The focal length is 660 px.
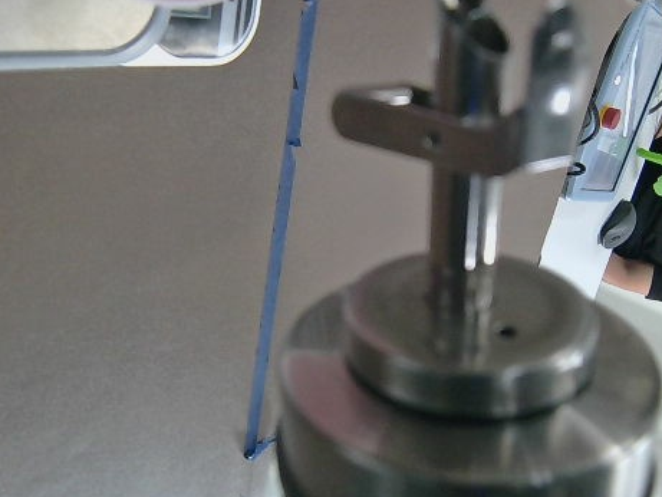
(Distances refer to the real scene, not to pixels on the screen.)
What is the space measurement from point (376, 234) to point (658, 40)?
0.74 metres

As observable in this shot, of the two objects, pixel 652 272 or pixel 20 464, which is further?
pixel 652 272

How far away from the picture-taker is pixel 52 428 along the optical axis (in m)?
0.30

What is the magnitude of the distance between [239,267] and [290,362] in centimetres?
17.6

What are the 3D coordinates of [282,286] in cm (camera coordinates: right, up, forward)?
(-2.8, -2.2, 38.5)

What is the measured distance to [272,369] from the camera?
1.354ft

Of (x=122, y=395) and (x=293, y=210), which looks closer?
(x=122, y=395)

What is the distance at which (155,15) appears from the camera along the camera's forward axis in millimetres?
218

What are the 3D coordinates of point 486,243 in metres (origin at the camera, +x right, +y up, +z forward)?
(0.042, 0.001, 0.176)

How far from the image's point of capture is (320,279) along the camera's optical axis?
411 millimetres

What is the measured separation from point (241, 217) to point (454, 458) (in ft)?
0.69

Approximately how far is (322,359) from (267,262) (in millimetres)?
190

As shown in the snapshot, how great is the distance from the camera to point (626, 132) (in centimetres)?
99.5

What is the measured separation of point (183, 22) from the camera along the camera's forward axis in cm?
24.5

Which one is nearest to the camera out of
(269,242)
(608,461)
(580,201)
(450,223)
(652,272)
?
(608,461)

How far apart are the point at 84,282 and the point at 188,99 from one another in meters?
0.09

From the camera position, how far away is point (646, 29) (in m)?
0.89

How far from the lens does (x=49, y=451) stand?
12.07 inches

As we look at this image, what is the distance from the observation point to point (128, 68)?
25.9cm

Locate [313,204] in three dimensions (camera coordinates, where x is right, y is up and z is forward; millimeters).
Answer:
(-10, 25, 376)

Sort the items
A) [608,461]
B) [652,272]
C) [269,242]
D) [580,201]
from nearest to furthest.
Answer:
1. [608,461]
2. [269,242]
3. [580,201]
4. [652,272]

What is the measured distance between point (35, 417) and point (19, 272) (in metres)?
0.07

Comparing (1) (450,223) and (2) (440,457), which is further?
(1) (450,223)
